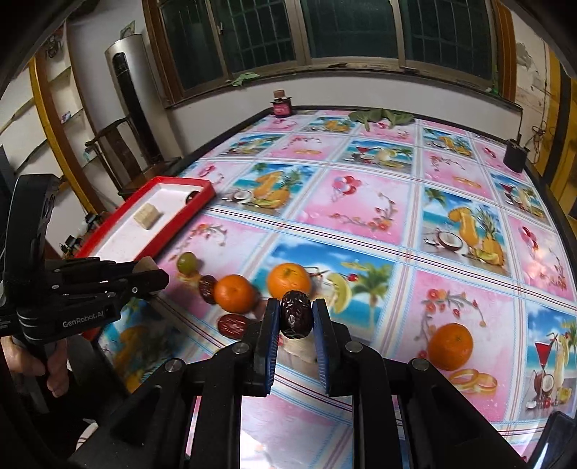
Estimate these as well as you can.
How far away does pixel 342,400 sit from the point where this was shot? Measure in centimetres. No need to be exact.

About 13 cm.

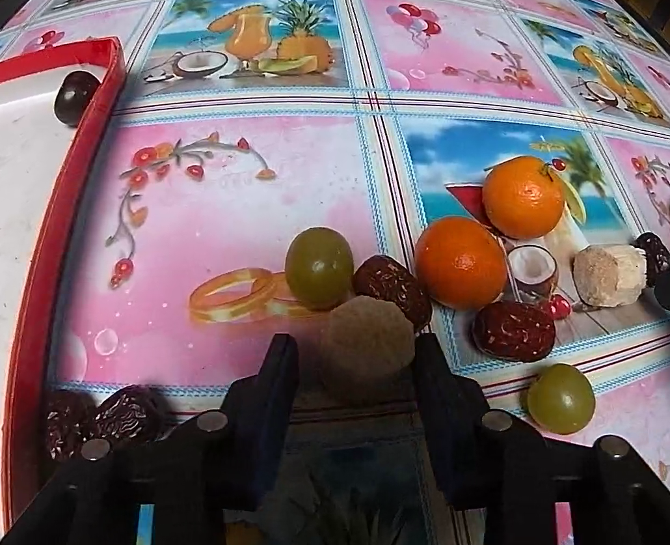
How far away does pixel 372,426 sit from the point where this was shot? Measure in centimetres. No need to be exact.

About 12 cm.

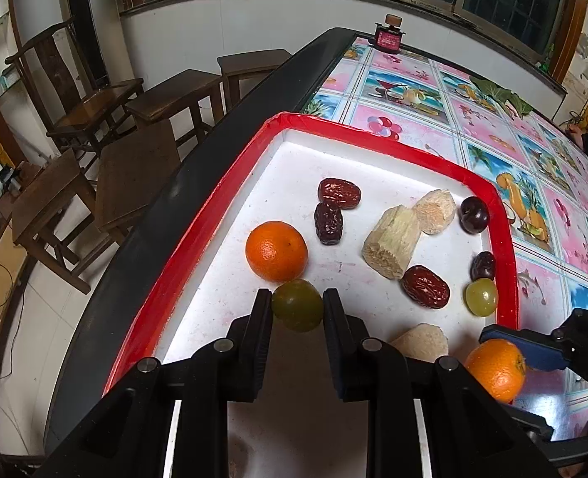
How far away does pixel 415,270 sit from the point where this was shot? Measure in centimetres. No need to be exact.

About 14 cm.

